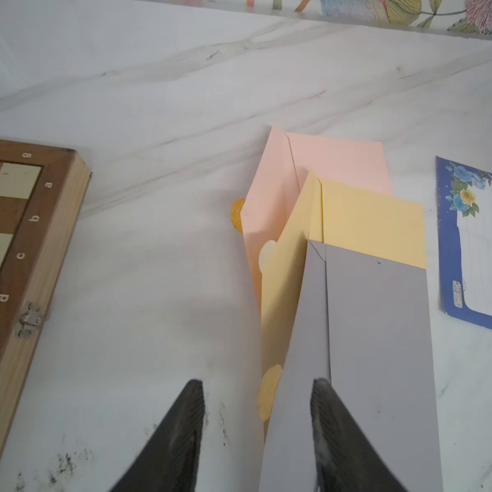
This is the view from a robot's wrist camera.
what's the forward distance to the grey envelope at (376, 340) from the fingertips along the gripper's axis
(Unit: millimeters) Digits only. 97
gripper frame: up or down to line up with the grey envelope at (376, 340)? down
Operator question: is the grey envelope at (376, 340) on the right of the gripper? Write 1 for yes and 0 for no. 1
